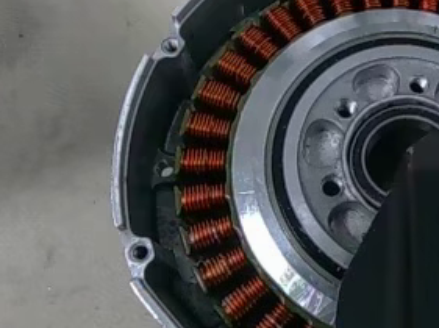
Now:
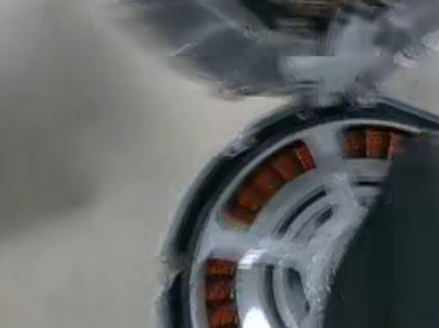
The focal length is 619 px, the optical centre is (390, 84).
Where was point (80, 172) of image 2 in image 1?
[34, 102]
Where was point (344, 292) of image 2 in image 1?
on the gripper
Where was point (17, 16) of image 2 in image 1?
out of view
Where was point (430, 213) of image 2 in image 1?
on the gripper
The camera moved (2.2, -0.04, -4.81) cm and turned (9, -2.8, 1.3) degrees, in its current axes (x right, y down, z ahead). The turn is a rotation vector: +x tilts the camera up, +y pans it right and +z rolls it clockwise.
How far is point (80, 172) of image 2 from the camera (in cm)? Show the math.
Same point in image 1: (34, 102)
Lens distortion: too large to triangulate
Depth ≈ 16.9 cm
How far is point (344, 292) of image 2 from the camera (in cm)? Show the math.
Same point in image 1: it moves with the camera, so can't triangulate
Depth ≈ 6.7 cm
